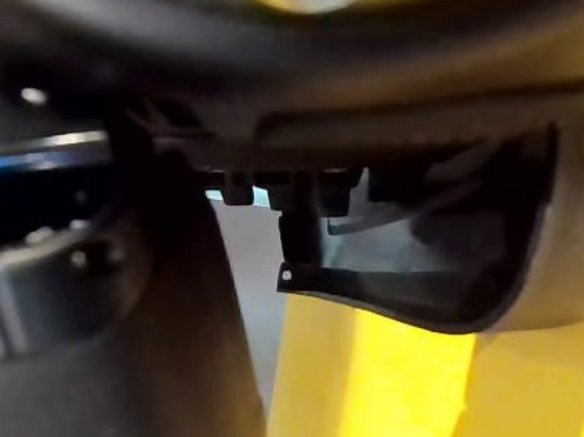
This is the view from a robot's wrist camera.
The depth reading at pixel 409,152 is 7 cm.
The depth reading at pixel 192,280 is 6 cm.
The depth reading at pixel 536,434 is 11 cm.
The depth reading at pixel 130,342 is 5 cm.
